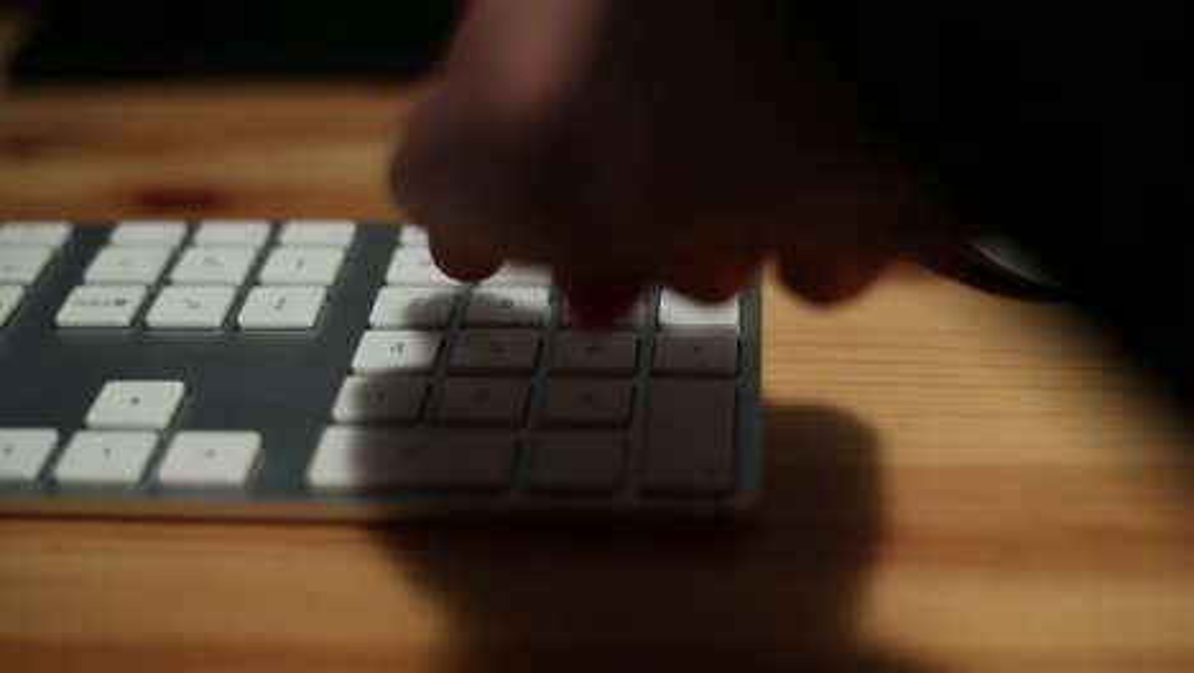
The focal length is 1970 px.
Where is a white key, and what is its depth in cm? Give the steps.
Location: (412, 460)
Opposite edges: (312, 460), (514, 457)
Span in the image = sqrt((514 - 312)**2 + (460 - 457)**2) = 202 px
Real span ~ 3.5 cm
Distance from the camera = focal length * real span / span in the image = 1970 * 3.5 / 202 = 34.1 cm
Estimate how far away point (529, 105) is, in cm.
28.3
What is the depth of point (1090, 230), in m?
0.25
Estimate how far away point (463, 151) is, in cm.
29.5
